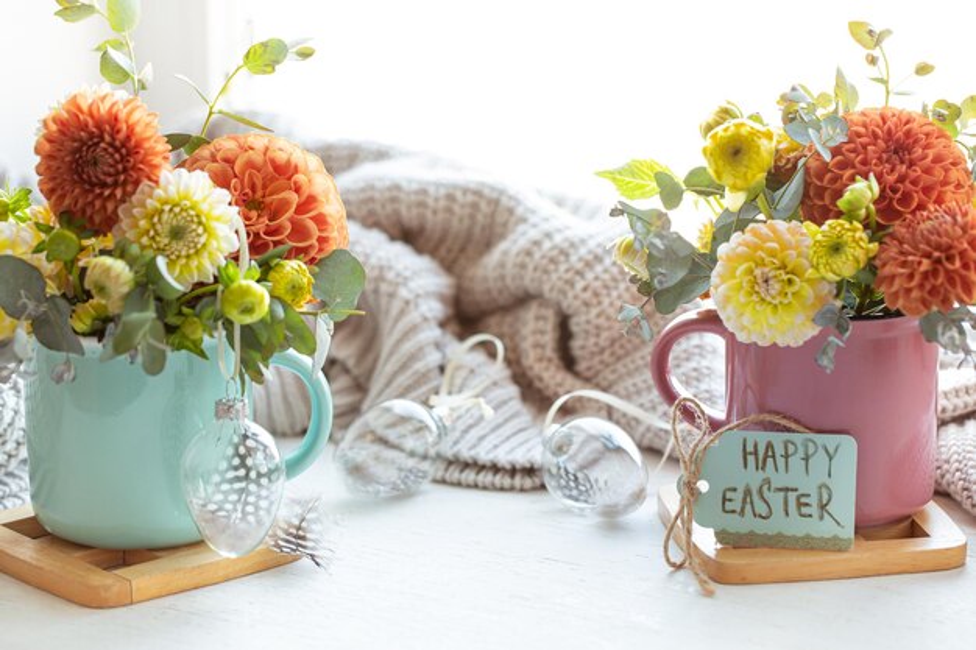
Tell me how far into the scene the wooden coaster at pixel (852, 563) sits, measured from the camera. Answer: 82.8 centimeters.
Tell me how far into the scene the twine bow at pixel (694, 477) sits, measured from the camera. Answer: 83.1 centimeters.
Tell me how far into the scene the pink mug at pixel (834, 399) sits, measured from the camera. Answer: 82.1 centimeters.
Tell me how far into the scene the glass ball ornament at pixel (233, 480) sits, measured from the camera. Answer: 78.8 centimeters.
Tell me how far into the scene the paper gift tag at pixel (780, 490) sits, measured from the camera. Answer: 82.7 centimeters.
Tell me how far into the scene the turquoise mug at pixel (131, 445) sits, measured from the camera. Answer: 81.0 centimeters.
